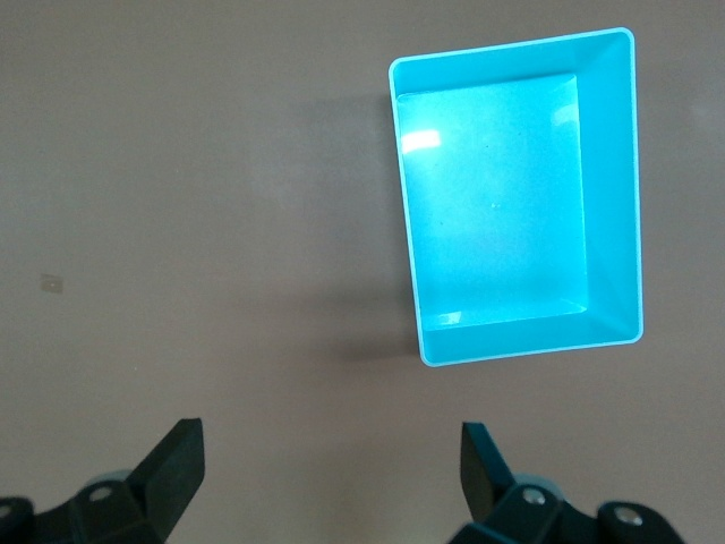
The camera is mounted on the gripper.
- Would a 10 cm slot accommodate the box widthwise? Write 1 for yes and 0 for no.
- 0
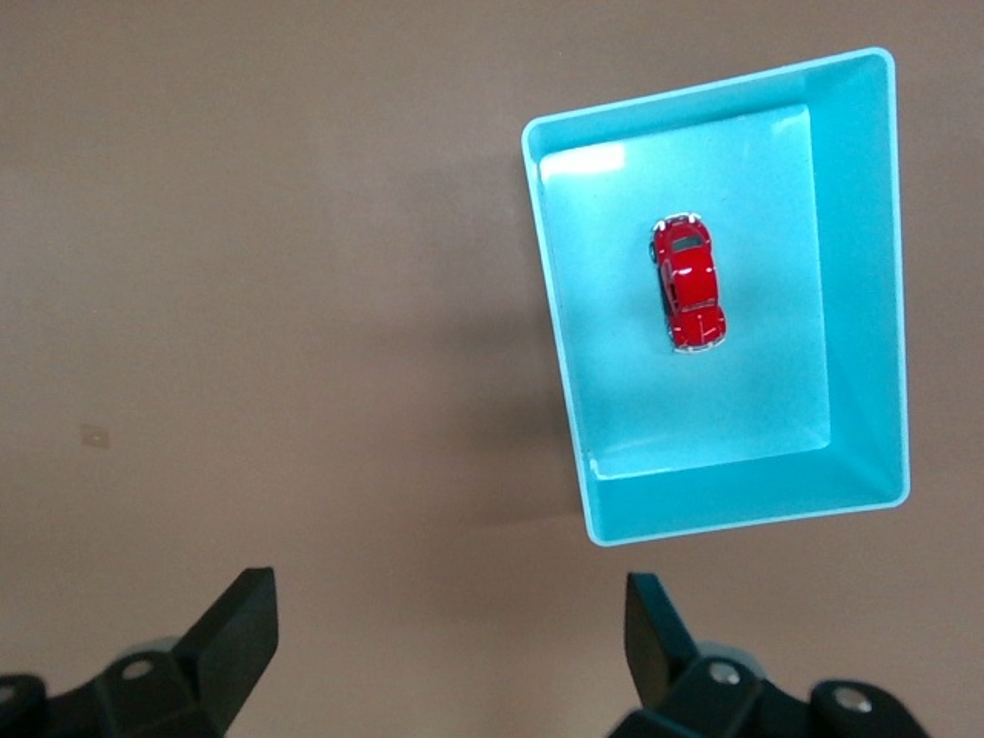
- Would a 9.8 cm slot accommodate the toy widthwise? Write 1 for yes and 0 for no.
- 1
